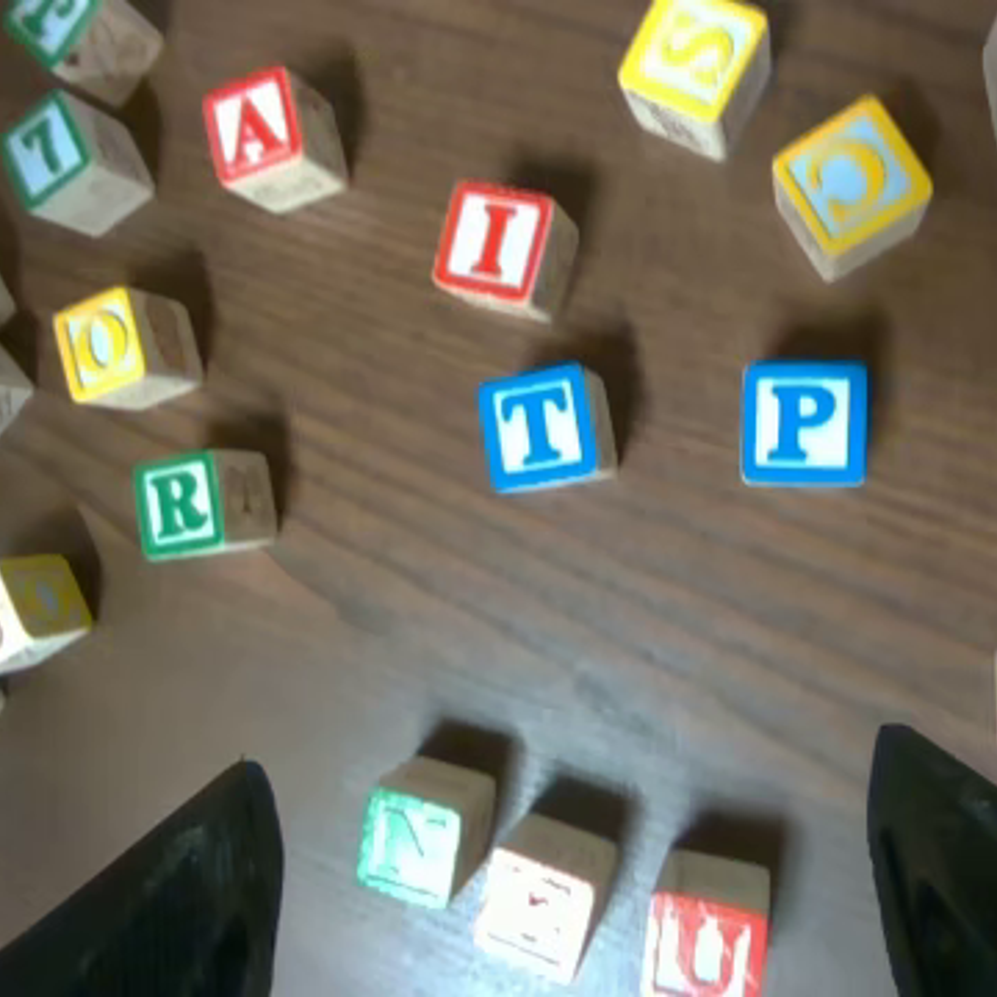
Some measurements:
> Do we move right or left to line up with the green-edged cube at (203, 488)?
left
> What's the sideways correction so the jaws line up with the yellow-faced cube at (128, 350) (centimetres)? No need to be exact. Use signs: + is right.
-13
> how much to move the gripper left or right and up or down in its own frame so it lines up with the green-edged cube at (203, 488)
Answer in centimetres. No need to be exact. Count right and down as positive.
(-10, 4)
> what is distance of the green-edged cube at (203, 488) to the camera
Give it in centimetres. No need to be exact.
27
